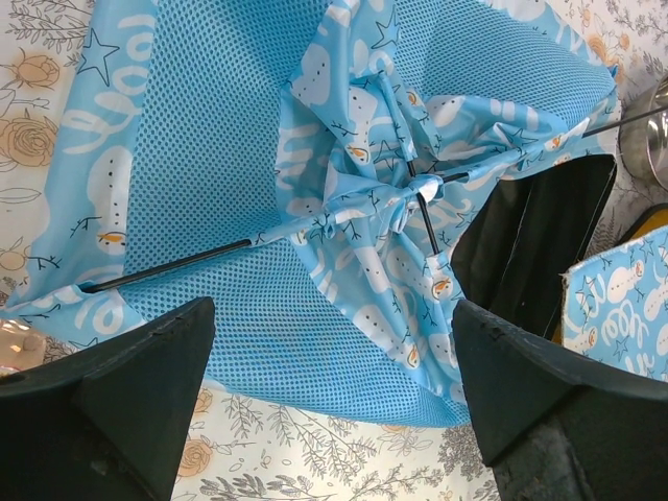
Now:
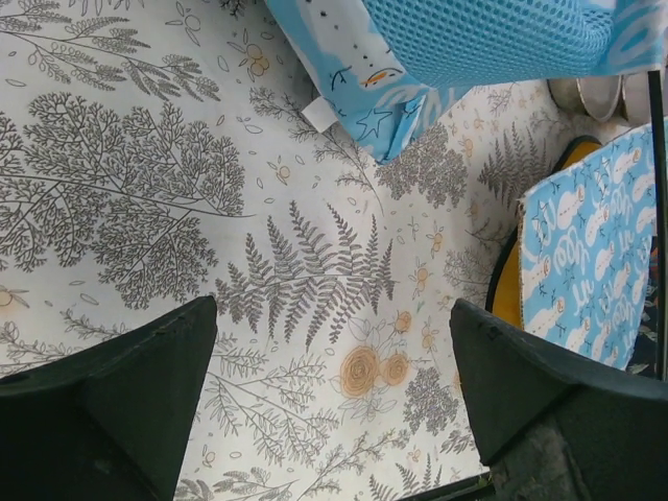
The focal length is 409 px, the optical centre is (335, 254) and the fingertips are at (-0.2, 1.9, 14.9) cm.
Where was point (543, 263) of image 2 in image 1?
[588, 334]
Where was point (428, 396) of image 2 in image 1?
[465, 442]
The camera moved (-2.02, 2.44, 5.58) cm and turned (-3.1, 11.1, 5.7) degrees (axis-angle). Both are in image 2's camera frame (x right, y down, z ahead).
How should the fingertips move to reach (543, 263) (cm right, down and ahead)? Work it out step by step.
In image 1: (588, 334)
Lens distortion: small
Without the rotation = (588, 334) rotated by (3.1, -11.1, -5.7) degrees = (493, 286)
Parallax in x = 493 − 543 = -50 px
Pixels from centre = 493 − 335 = 158 px
Depth = (focal length × move right − pixels from centre × move ahead) / parallax = (409 × (-2.02) − 158 × 5.58) / (-50) = (-826.18 − 881.64) / (-50) = -1707.82 / (-50) = 34.2 cm
Right of the camera ≈ 17.6 cm
Down from the camera ≈ 0.8 cm
Offset = (right, down, depth) − fingertips = (17.6, 0.8, 34.2) − (-0.2, 1.9, 14.9) = (17.8, -1.1, 19.3) cm
Between the fingers? no
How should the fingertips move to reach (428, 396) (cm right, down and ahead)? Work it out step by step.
In image 1: (465, 442)
Lens distortion: small
Without the rotation = (465, 442) rotated by (3.1, -11.1, -5.7) degrees = (396, 399)
Parallax in x = 396 − 428 = -32 px
Pixels from centre = 396 − 335 = 61 px
Depth = (focal length × move right − pixels from centre × move ahead) / parallax = (409 × (-2.02) − 61 × 5.58) / (-32) = (-826.18 − 340.38) / (-32) = -1166.56 / (-32) = 36.5 cm
Right of the camera = (x − centre x) × depth / focal length = (428 − 335) × 36.5 / 409 = 8.3 cm
Down from the camera = (y − centre y) × depth / focal length = (396 − 254) × 36.5 / 409 = 12.7 cm
Offset = (right, down, depth) − fingertips = (8.3, 12.7, 36.5) − (-0.2, 1.9, 14.9) = (8.5, 10.8, 21.6) cm
Between the fingers? no
